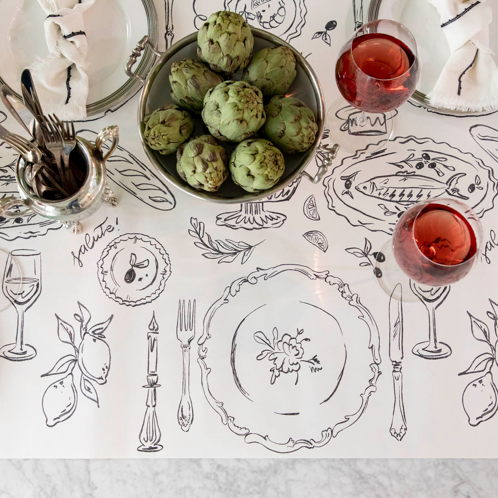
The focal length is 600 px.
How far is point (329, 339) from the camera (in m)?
1.00
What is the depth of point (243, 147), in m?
0.86
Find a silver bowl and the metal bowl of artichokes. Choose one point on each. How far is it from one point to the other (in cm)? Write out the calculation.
Silver bowl: pixel (162, 96), depth ≈ 93.5 cm
Metal bowl of artichokes: pixel (228, 128), depth ≈ 84.6 cm
Difference in the image plane ≈ 12.4 cm
Depth difference = 93.5 - 84.6 = 8.9 cm
Straight-line distance = sqrt(difference in the image plane^2 + depth difference^2) = sqrt(12.4^2 + 8.9^2) = 15.3 cm
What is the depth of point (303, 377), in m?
0.99
